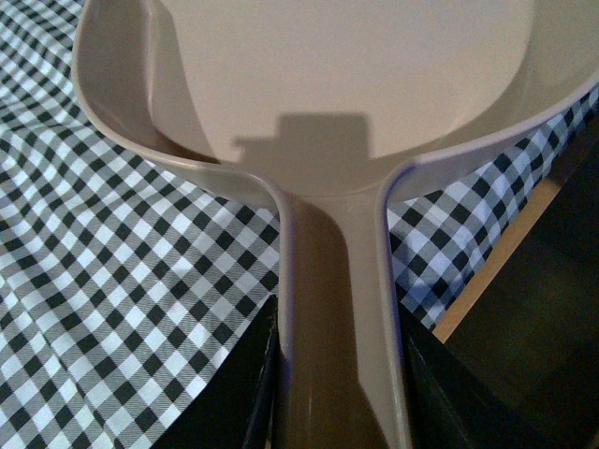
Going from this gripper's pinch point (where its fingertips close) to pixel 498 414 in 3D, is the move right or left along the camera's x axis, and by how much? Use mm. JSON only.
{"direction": "right", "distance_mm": 25}

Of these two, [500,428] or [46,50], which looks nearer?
[500,428]

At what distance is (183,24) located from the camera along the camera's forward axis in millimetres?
202

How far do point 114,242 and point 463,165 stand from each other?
228 mm

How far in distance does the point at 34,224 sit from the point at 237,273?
0.549ft

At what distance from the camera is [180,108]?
0.630 feet

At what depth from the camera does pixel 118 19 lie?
0.612ft

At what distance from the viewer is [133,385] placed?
215 millimetres

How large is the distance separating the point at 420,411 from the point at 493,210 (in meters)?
0.173

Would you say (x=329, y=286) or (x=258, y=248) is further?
(x=258, y=248)

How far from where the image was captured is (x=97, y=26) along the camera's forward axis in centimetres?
17.5

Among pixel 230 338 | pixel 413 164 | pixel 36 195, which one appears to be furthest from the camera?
pixel 36 195

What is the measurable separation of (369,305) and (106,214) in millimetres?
230

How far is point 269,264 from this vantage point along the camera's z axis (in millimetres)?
223

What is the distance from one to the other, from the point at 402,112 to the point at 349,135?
0.087ft

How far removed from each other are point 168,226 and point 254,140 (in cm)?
10.1

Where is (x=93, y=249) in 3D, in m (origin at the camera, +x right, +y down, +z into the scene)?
(-0.141, 0.013, 0.254)

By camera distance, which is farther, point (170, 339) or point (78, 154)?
point (78, 154)

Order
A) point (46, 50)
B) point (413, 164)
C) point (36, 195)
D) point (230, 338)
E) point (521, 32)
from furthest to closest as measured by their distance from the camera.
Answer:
point (46, 50) → point (36, 195) → point (230, 338) → point (521, 32) → point (413, 164)

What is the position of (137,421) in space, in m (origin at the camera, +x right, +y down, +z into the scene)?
(-0.090, 0.107, 0.206)

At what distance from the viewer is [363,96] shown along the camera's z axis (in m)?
0.176

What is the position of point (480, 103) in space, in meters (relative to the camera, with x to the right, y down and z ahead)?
(0.082, -0.057, 0.167)

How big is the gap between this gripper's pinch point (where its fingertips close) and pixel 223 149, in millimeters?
110

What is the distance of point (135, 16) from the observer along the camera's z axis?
19.6 cm

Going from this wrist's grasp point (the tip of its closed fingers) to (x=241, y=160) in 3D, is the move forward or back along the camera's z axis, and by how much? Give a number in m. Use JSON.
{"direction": "forward", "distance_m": 0.076}

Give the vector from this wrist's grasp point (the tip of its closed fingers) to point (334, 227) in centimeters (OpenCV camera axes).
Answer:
(0.1, -2.2, 0.8)

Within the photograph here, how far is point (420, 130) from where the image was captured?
16.8cm
